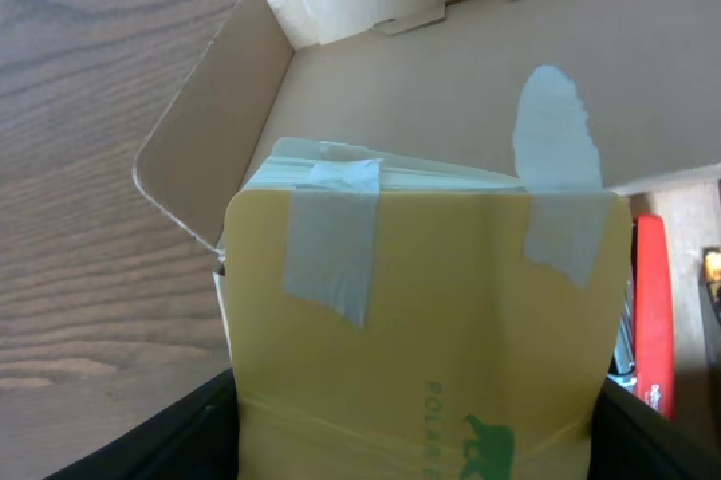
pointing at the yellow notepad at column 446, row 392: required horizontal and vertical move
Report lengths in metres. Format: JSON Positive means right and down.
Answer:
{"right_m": 0.008, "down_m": -0.016}
